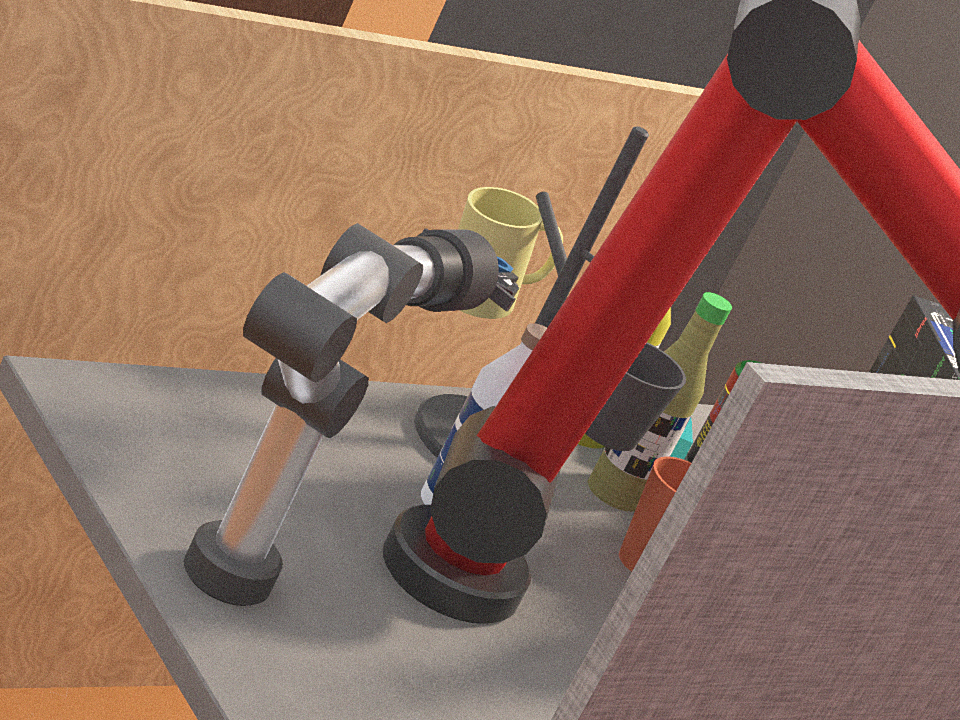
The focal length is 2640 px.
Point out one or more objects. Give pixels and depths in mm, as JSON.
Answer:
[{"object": "bottle", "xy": [636, 464], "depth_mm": 2560}]

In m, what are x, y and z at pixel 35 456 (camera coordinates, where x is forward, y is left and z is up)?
(2.772, 0.467, -0.101)

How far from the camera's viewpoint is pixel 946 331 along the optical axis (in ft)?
8.351

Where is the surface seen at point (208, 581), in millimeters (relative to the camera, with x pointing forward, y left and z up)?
(2152, 221, -181)

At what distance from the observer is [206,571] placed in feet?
7.057

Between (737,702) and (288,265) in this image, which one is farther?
(288,265)

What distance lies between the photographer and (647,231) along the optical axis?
2.144 m

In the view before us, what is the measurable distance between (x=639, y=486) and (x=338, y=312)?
26.72 inches

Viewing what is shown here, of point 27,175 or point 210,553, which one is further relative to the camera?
point 27,175

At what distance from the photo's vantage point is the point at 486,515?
2249mm

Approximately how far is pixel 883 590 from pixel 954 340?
37.2 cm

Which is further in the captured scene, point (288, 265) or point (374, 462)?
point (288, 265)

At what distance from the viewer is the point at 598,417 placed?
95.32 inches

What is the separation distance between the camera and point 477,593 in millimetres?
2274

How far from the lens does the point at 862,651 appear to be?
71.07 inches

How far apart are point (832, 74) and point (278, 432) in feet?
1.704

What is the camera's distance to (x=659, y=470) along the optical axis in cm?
248.9

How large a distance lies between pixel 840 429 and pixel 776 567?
0.111m
